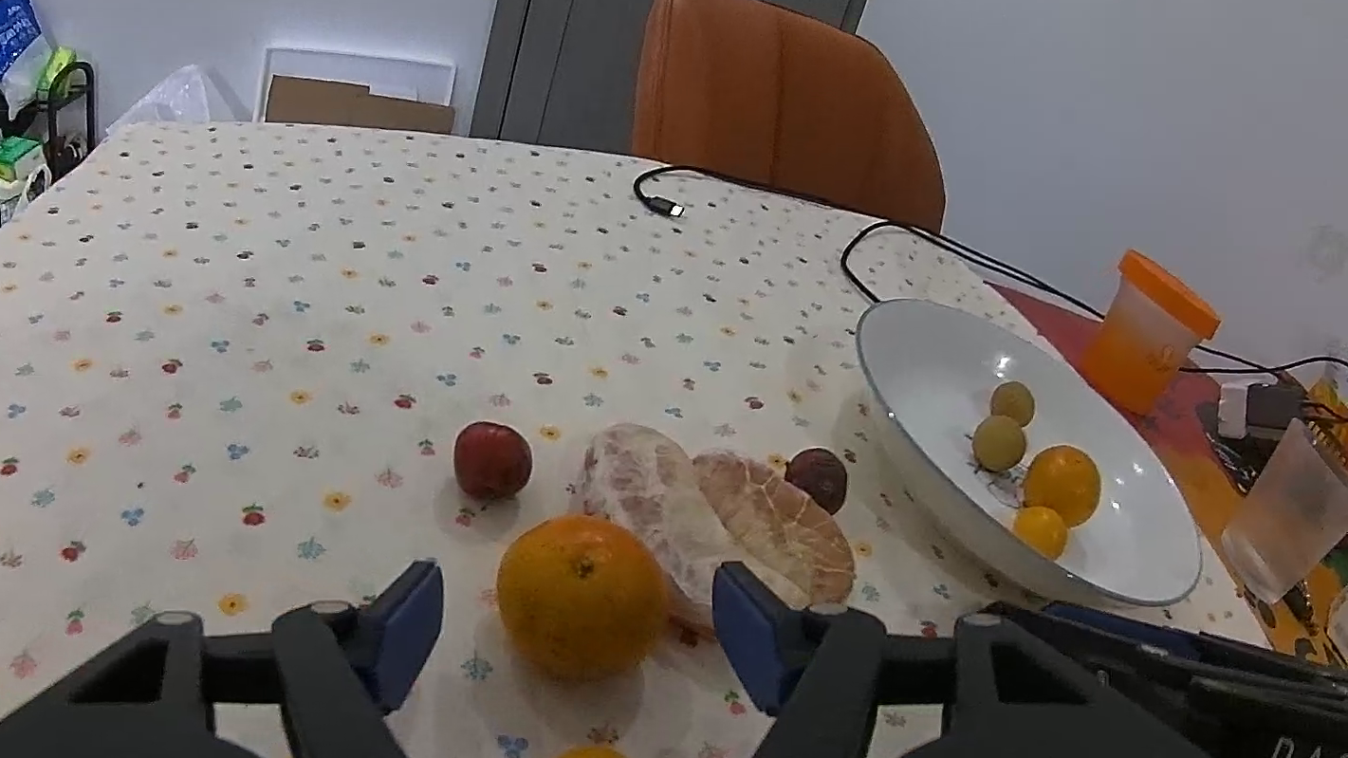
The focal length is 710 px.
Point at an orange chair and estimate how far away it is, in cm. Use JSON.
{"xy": [780, 89], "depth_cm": 67.7}
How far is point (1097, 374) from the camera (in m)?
0.453
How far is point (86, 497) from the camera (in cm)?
17.0
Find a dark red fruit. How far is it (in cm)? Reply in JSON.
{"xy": [818, 478], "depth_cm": 23.2}
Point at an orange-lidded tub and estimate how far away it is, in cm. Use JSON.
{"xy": [1150, 331], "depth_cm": 40.2}
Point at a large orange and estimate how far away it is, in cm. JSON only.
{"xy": [582, 611], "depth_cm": 15.6}
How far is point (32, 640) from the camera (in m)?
0.132
